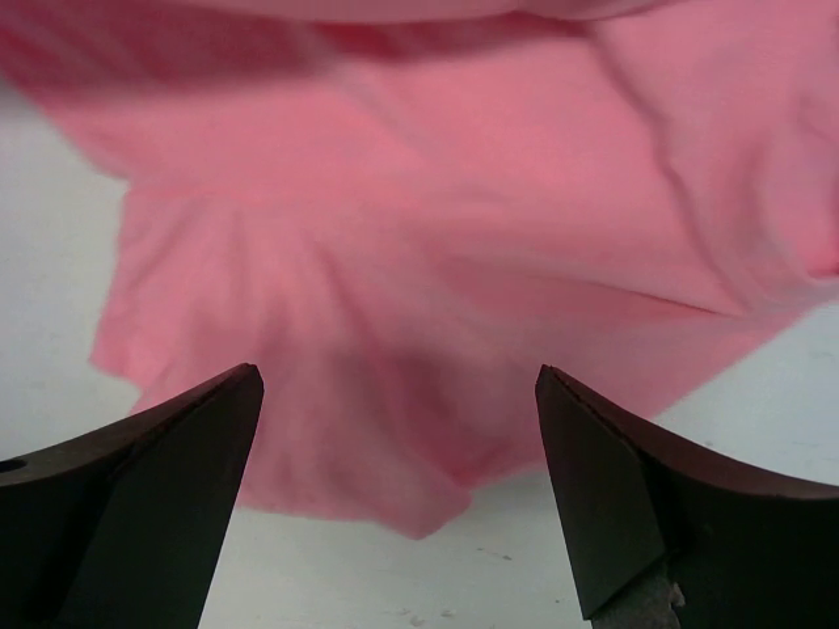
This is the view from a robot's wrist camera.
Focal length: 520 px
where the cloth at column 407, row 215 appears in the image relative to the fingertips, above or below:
above
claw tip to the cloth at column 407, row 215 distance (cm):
7.0
